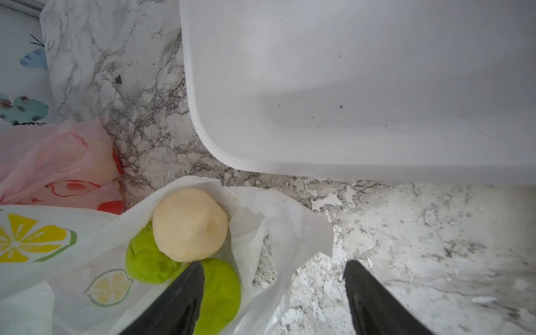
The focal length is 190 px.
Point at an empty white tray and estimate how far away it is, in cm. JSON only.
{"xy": [348, 86], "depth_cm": 15.2}
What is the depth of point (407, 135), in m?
0.137
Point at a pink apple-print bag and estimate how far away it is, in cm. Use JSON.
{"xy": [57, 163], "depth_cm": 25.0}
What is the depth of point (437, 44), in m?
0.125
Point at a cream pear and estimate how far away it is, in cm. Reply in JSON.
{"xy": [189, 224], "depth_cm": 16.5}
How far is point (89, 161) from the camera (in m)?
0.283
